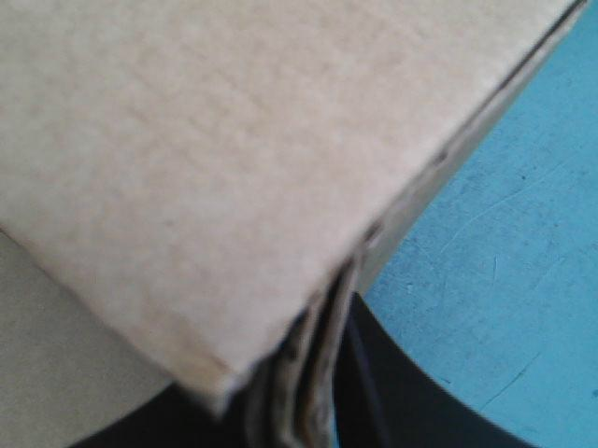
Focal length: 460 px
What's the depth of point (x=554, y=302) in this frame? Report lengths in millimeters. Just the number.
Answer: 246
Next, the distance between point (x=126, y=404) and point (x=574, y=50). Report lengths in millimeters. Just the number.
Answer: 329
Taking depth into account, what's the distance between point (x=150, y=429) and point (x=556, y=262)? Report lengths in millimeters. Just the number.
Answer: 249
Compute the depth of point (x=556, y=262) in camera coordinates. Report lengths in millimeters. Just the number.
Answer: 253
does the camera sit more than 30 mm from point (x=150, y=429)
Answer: yes
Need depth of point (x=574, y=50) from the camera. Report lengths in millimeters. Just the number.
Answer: 292
